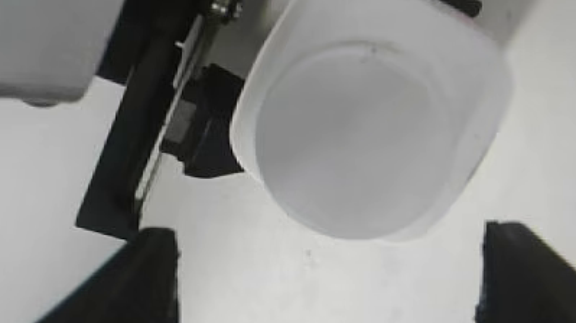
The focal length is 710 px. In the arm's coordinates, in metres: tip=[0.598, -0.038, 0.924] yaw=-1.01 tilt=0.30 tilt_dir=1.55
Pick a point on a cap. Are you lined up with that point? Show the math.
Cap: pixel (350, 134)
Where the gripper would land: (350, 241)
Offset right in the image: about -0.001 m
Offset up in the image: about 0.021 m
Image right, in the arm's axes = (cos(yaw), sin(yaw)) = (cos(-1.01), sin(-1.01)) = (0.532, -0.847)
Image up, in the arm's axes = (-sin(yaw), cos(yaw)) = (0.847, 0.532)
Move = offset right * image right + offset up * image up = -0.001 * (0.532, -0.847) + 0.021 * (0.847, 0.532) = (0.017, 0.012) m
Target = tip + move = (0.598, -0.038) + (0.017, 0.012) = (0.615, -0.026) m
Distance to move = sqrt(0.017^2 + 0.012^2) = 0.021 m
Lined up (within 0.02 m)? 0.021 >= 0.02, so no
